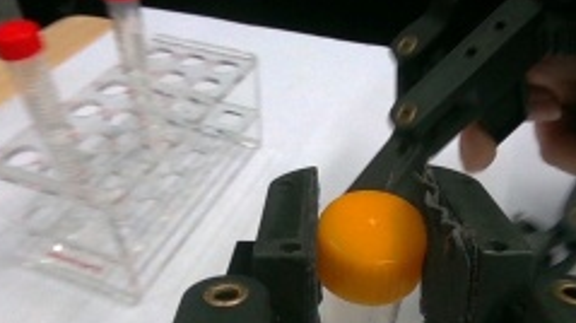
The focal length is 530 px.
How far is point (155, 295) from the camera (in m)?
0.284
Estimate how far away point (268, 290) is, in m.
0.071
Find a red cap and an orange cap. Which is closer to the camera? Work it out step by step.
Red cap: pixel (13, 37), depth ≈ 23.1 cm
Orange cap: pixel (372, 232), depth ≈ 9.1 cm
Compare the depths: 9.1 < 23.1
Closer to the camera: orange cap
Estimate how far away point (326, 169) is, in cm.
36.6
